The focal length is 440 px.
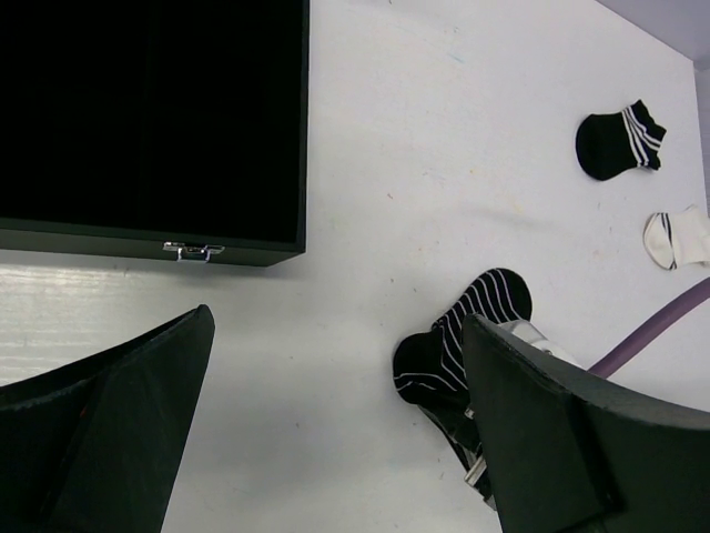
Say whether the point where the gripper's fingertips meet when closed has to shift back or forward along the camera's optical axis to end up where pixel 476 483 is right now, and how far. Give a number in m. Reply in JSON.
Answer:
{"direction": "forward", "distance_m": 0.101}

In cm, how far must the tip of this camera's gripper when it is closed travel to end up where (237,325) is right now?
18.4

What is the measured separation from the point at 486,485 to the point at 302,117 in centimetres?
24.7

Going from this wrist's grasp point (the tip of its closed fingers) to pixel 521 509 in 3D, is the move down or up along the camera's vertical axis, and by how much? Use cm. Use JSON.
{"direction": "down", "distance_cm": 3.6}

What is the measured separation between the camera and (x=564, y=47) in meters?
0.545

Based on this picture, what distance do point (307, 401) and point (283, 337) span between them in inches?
2.10

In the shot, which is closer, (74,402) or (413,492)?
(74,402)

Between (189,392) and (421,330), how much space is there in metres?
0.286

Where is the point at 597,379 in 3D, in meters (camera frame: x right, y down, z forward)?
(0.052, 0.023, 0.091)

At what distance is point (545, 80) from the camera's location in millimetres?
519

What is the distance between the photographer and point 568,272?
0.501 meters

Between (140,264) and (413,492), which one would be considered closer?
(140,264)

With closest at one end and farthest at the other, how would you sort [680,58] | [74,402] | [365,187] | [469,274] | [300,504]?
1. [74,402]
2. [300,504]
3. [365,187]
4. [469,274]
5. [680,58]

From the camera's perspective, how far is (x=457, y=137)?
440 millimetres

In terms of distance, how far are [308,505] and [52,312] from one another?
0.222 m

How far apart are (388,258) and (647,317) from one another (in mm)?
409

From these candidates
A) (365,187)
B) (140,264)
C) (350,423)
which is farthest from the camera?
(365,187)

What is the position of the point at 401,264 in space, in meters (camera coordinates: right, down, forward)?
(0.043, -0.004, 0.389)

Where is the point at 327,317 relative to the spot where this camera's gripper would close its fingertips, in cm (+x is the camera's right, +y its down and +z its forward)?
(-1.5, 2.1, 20.1)

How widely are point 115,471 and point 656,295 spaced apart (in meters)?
0.677

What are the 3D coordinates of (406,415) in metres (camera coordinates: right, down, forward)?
(0.046, 0.127, 0.375)

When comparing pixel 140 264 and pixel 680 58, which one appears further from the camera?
pixel 680 58

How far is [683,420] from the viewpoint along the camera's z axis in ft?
0.206

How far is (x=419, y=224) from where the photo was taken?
404 millimetres

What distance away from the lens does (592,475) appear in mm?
68

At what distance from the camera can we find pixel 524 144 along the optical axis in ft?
1.599

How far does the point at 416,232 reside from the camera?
1.316 ft
